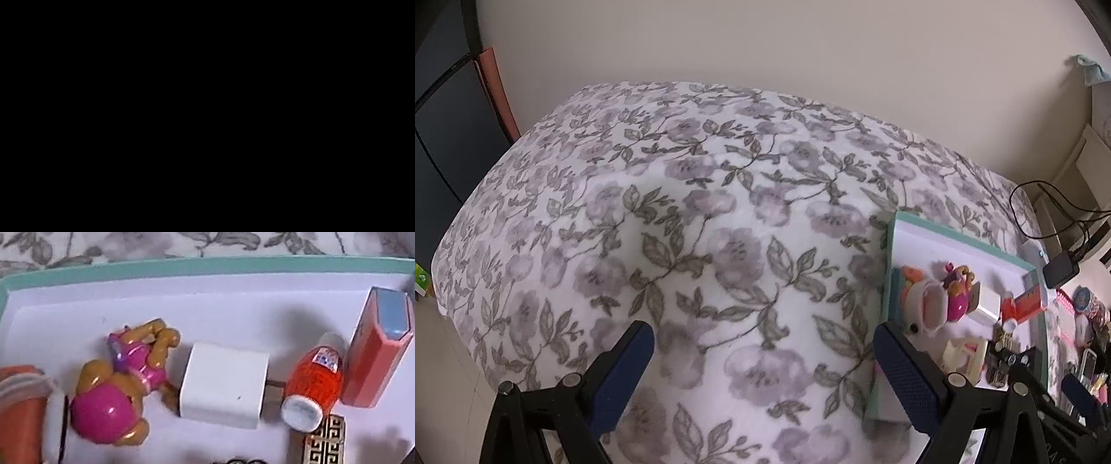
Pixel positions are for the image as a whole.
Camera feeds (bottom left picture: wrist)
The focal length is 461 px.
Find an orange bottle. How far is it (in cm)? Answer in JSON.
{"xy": [315, 376], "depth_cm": 22.8}
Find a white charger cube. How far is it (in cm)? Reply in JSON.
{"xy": [225, 385], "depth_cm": 23.6}
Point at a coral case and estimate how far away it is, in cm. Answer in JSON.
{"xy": [382, 346], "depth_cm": 20.5}
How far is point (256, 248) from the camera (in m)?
0.336
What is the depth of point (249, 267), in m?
0.293
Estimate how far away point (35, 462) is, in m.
0.222
